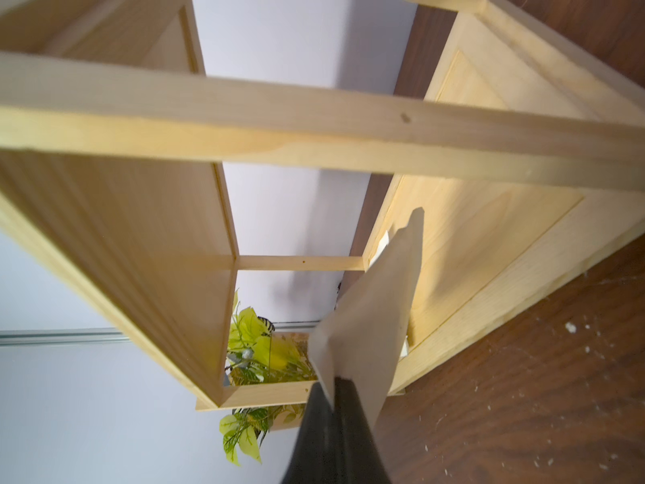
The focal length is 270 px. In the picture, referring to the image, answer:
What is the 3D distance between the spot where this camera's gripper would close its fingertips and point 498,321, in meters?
0.120

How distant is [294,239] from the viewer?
631 millimetres

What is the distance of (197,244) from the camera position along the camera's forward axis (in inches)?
7.94

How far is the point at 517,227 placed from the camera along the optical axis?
14.3 centimetres

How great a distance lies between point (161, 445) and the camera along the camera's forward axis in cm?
63.1

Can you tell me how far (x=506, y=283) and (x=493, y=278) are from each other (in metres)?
0.011

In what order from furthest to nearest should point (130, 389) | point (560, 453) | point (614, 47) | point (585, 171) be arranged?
point (130, 389) > point (560, 453) > point (614, 47) > point (585, 171)

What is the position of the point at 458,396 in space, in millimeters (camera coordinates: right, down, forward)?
(111, 118, 223)

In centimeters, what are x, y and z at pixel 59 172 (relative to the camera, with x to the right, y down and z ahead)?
(-7.5, -1.8, 7.6)

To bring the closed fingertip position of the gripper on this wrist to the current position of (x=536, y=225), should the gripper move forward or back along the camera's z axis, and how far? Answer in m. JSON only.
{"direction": "forward", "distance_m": 0.037}

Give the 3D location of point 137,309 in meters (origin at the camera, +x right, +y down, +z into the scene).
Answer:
(-0.082, 0.028, 0.119)

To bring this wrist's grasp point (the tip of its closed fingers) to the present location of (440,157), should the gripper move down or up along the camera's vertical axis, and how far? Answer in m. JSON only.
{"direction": "up", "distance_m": 0.069}

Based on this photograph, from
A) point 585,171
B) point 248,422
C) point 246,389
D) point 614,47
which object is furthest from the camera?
point 248,422

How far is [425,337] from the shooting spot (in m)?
0.235

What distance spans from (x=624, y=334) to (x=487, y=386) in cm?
9.7

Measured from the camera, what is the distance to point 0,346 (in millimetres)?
652

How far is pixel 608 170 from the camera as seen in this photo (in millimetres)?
70

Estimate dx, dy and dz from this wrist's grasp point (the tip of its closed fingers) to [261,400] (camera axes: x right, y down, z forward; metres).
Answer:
(-0.063, 0.103, 0.186)

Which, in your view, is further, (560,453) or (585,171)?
(560,453)

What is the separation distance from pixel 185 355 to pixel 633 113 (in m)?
0.245

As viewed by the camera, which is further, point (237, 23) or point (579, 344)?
point (237, 23)

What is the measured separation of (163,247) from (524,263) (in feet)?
0.618

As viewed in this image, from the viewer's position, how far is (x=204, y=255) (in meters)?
0.223

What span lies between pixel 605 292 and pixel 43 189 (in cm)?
21.1

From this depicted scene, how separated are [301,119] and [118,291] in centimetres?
9.9

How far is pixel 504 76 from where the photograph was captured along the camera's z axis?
0.491 feet

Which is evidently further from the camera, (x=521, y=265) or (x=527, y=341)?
(x=527, y=341)
